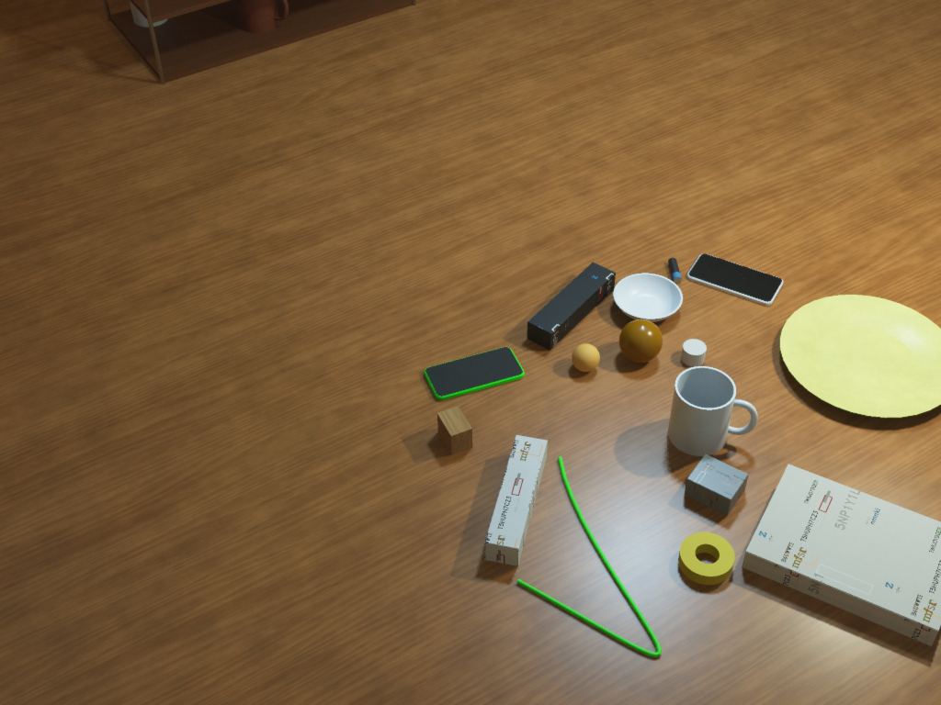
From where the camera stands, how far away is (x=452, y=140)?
230.3 centimetres

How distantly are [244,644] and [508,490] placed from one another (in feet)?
1.311

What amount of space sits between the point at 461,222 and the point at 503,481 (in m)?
0.623

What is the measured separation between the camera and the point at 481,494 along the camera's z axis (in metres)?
1.688

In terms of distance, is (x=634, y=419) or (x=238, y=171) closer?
(x=634, y=419)

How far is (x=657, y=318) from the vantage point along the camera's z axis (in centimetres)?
190.0

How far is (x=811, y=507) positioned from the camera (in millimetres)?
1622

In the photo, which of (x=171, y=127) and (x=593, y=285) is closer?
(x=593, y=285)

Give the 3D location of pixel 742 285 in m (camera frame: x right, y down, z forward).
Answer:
(0.447, -0.111, 1.986)

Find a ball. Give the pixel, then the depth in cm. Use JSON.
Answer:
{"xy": [585, 357], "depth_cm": 182.8}

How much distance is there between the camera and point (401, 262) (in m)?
2.047

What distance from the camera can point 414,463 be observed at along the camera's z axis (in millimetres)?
1730

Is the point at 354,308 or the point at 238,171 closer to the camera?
the point at 354,308

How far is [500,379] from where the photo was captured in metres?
1.836

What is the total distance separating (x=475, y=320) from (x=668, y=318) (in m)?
0.310

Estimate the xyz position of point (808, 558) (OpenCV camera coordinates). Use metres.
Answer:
(0.436, 0.266, 1.562)

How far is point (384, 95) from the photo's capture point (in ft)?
7.941

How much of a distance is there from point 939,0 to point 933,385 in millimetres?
1239
